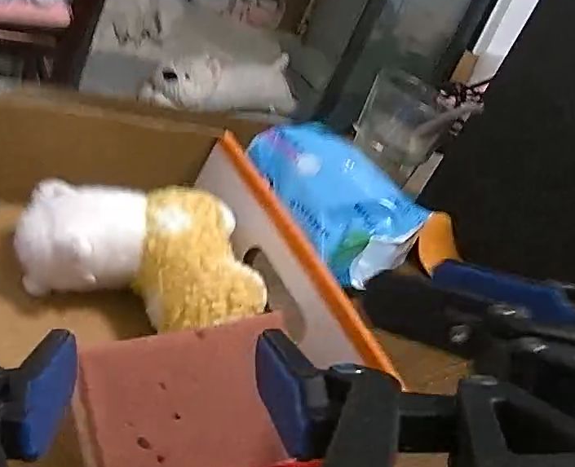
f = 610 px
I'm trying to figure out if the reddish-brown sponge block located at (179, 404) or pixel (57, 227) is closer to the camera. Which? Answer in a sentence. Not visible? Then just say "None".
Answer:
The reddish-brown sponge block located at (179, 404) is the nearer one.
